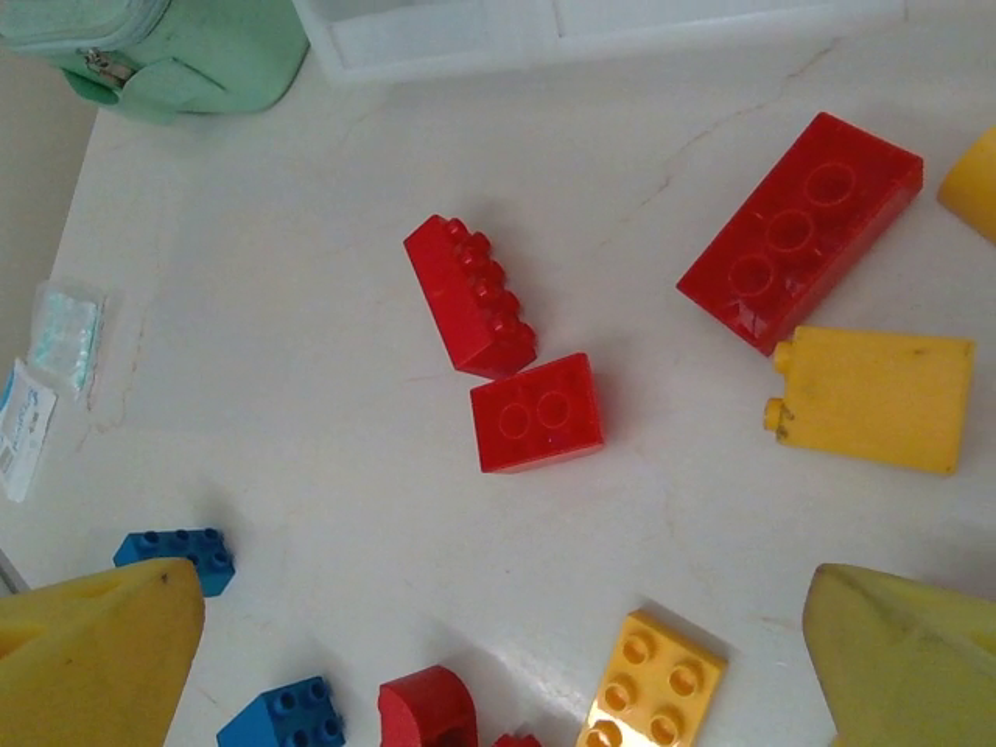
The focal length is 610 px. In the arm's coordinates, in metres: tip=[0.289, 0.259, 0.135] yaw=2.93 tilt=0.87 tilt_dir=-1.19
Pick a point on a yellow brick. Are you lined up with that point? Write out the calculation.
Yellow brick: pixel (967, 193)
Where the gripper would land if it went straight down: (714, 549)
Gap right in the image ≈ 0.077 m
Gap up in the image ≈ 0.095 m
Image right, in the arm's axes = (cos(yaw), sin(yaw)) = (cos(2.93), sin(2.93)) = (-0.978, 0.210)
Image up, in the arm's axes = (-sin(yaw), cos(yaw)) = (-0.210, -0.978)
Move = gap right * image right + gap up * image up = 0.077 * (-0.978, 0.210) + 0.095 * (-0.210, -0.978) = (-0.095, -0.077) m
Goal = tip + move = (0.289, 0.259) + (-0.095, -0.077) = (0.194, 0.182) m
Length of the move = sqrt((-0.095)^2 + (-0.077)^2) = 0.122 m
Lined up (within 0.02 m)? 0.122 >= 0.02, so no
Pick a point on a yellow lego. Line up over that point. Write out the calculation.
Yellow lego: pixel (869, 396)
Where the gripper would land if it went straight down: (714, 549)
Gap right in the image ≈ 0.049 m
Gap up in the image ≈ 0.040 m
Image right, in the arm's axes = (cos(yaw), sin(yaw)) = (cos(2.93), sin(2.93)) = (-0.978, 0.210)
Image up, in the arm's axes = (-sin(yaw), cos(yaw)) = (-0.210, -0.978)
Move = gap right * image right + gap up * image up = 0.049 * (-0.978, 0.210) + 0.040 * (-0.210, -0.978) = (-0.056, -0.029) m
Goal = tip + move = (0.289, 0.259) + (-0.056, -0.029) = (0.233, 0.230) m
Length of the move = sqrt((-0.056)^2 + (-0.029)^2) = 0.063 m
Lined up before the move (within 0.02 m)? 0.063 >= 0.02, so no
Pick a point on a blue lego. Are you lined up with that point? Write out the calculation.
Blue lego: pixel (203, 545)
Where the gripper would land if it went straight down: (714, 549)
Gap right in the image ≈ -0.264 m
Gap up in the image ≈ -0.007 m
Image right, in the arm's axes = (cos(yaw), sin(yaw)) = (cos(2.93), sin(2.93)) = (-0.978, 0.210)
Image up, in the arm's axes = (-sin(yaw), cos(yaw)) = (-0.210, -0.978)
Move = gap right * image right + gap up * image up = -0.264 * (-0.978, 0.210) + (-0.007) * (-0.210, -0.978) = (0.260, -0.049) m
Goal = tip + move = (0.289, 0.259) + (0.260, -0.049) = (0.549, 0.210) m
Length of the move = sqrt(0.260^2 + (-0.049)^2) = 0.265 m
Lined up (within 0.02 m)? 0.265 >= 0.02, so no
